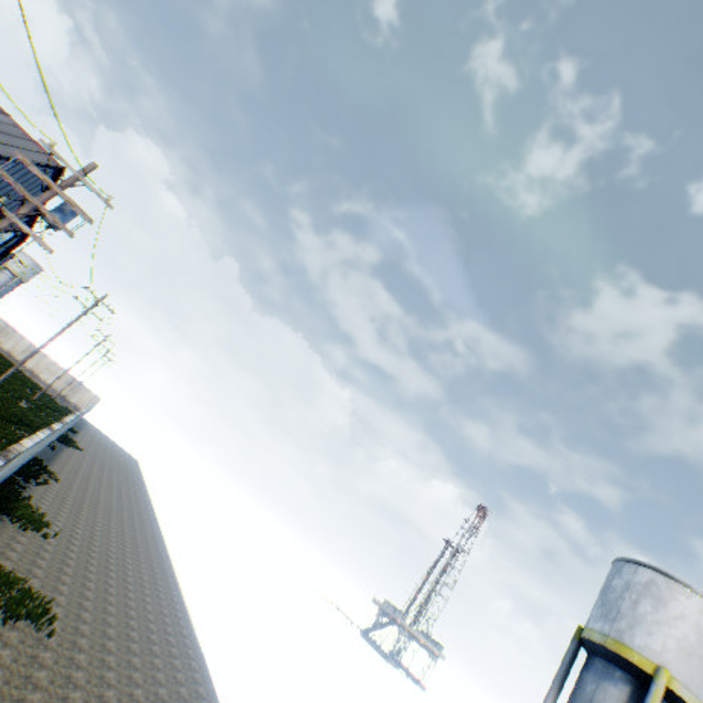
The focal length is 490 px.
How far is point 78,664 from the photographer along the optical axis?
1434cm

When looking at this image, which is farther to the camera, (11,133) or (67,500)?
(11,133)

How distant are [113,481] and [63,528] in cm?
2444

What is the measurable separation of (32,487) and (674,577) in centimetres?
2903

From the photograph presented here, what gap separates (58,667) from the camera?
44.4 ft

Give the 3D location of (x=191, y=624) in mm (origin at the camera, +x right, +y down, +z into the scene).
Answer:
(-7544, 13222, 24952)

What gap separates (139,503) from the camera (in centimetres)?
4597

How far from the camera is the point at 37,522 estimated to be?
69.7ft

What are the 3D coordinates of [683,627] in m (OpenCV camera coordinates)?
(11.14, 9.19, 15.35)

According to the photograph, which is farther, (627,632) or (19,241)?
(19,241)

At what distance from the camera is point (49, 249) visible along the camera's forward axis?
13.8 m

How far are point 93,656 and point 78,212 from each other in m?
12.8

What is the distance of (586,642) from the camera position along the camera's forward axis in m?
17.1

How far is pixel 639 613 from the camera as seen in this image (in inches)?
630

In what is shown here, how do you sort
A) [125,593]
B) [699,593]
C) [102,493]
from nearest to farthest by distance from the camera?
[699,593] < [125,593] < [102,493]

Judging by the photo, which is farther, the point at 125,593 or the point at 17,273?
the point at 17,273

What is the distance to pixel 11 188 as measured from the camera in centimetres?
4482

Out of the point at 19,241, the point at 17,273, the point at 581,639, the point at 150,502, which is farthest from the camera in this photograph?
the point at 17,273

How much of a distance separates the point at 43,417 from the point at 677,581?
166 feet

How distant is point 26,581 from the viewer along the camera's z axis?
50.7ft

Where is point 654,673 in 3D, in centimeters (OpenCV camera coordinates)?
(977, 1027, 1485)

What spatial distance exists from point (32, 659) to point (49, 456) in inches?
1035

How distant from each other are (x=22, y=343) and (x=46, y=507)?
59407 millimetres
